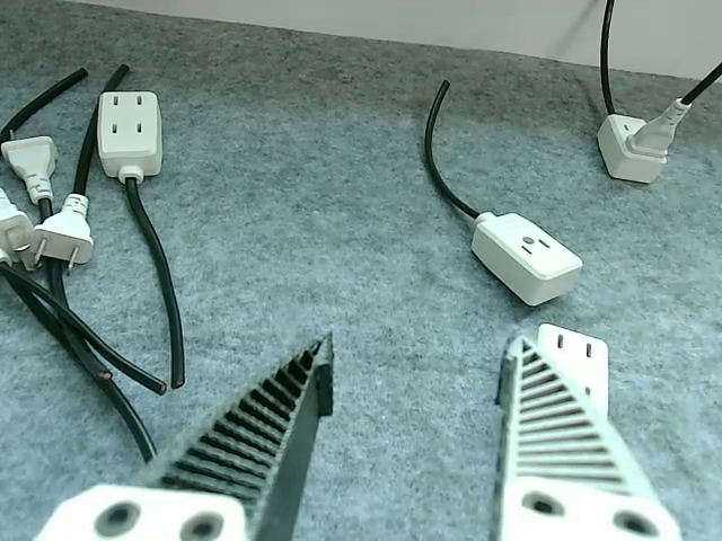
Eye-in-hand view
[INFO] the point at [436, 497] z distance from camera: 187 mm
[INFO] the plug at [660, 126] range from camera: 311 mm
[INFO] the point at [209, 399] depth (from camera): 198 mm
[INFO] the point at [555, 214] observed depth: 301 mm
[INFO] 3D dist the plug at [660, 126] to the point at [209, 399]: 300 mm
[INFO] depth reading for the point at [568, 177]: 327 mm
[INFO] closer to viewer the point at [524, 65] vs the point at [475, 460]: the point at [475, 460]
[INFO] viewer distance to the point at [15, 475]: 172 mm
